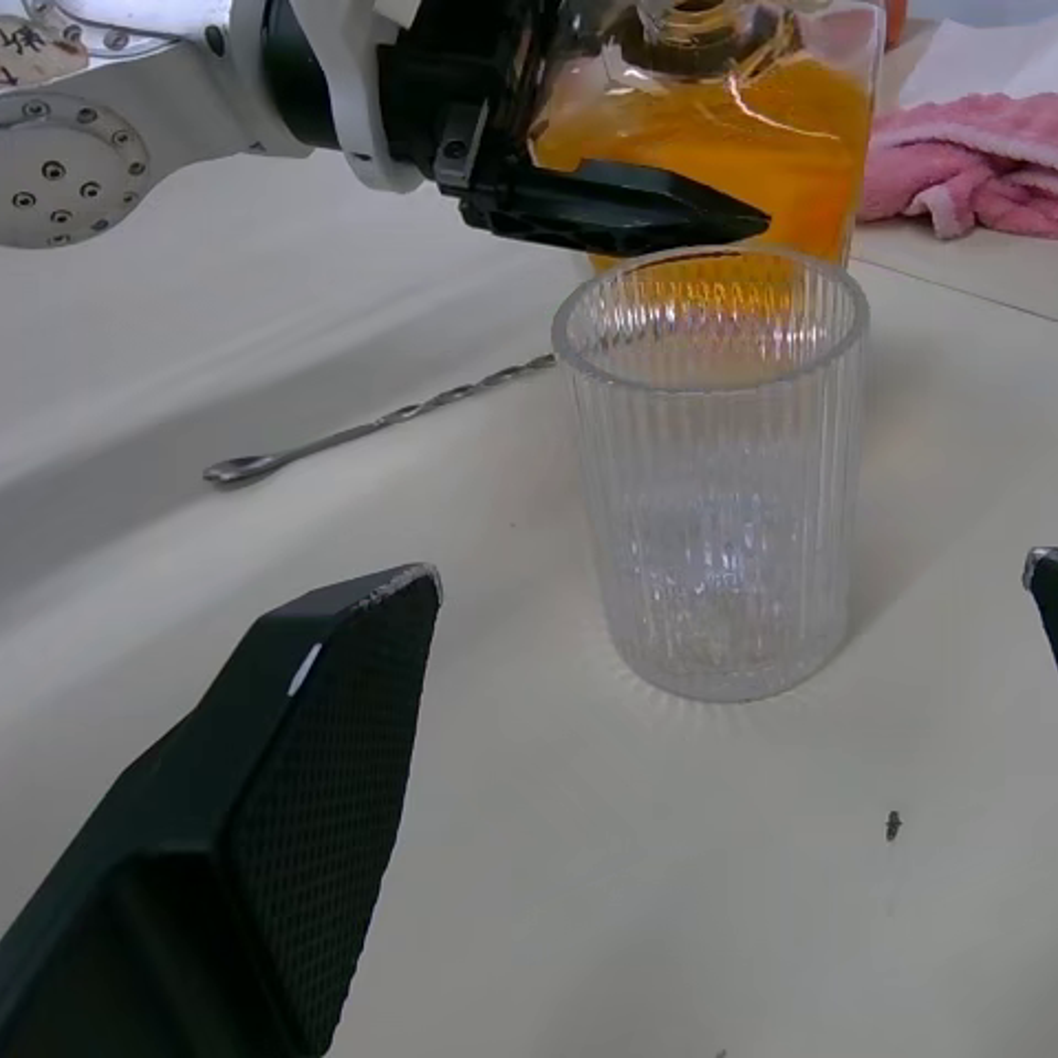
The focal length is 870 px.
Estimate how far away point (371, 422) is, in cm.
33.2
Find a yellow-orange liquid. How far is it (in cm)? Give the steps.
Pixel: (776, 137)
Opposite edges: (589, 99), (860, 169)
Size in the image = √((860 − 589)² + (169 − 99)²) = 280 px
Physical size ≈ 7.6 cm
Depth = focal length × physical size / size in the image = 870 × 7.6 / 280 = 23.6 cm
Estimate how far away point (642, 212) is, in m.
0.23
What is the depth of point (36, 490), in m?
0.32
